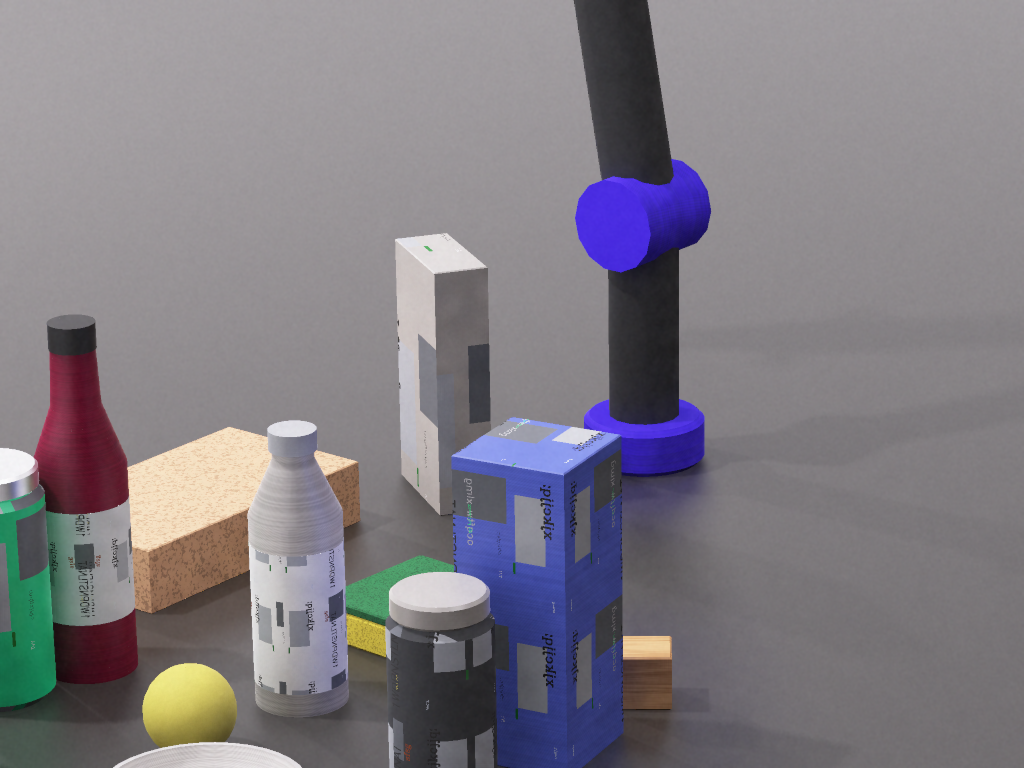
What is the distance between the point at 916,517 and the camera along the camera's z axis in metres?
2.52

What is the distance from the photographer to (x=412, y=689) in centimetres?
204.8

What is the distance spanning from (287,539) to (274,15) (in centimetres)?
191.3

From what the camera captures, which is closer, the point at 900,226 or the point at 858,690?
the point at 858,690

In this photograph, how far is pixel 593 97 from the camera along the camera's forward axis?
8.371 feet

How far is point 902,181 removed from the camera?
3.33 meters

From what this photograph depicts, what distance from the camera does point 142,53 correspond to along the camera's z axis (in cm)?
385.6

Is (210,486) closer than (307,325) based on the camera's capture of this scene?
Yes

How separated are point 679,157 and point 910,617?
114.3 cm

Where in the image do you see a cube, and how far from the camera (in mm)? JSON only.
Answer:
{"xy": [647, 673], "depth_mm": 2207}

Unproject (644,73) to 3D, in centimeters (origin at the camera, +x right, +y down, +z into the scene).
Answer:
(9.4, -22.0, 253.9)

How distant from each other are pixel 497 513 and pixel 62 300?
1.02m

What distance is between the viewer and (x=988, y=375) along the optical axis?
2806 mm

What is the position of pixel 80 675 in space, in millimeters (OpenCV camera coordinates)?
(-272, 184, 2265)

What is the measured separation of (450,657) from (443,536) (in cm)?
46.4

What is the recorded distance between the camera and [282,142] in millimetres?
3500

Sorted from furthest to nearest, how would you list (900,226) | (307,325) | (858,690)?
(900,226), (307,325), (858,690)

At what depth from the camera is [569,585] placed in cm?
208.6
